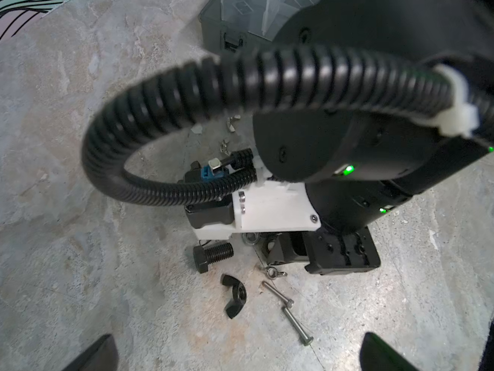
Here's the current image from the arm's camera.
<question>A hand sweeping in sideways from the right side of the frame would come level with which one first, the thin screw at (305, 338) or the black bolt at (208, 256)?</question>
<answer>the thin screw</answer>
<question>If objects in the photo were listed from top to bottom, which of the black bolt at (208, 256) or the thin screw at (305, 338) would come earlier?</question>
<answer>the black bolt</answer>
<question>If the arm must stay on the far side of the black bolt at (208, 256) from the thin screw at (305, 338), which side of the black bolt at (208, 256) should it be on, right or left?</question>
<answer>left</answer>
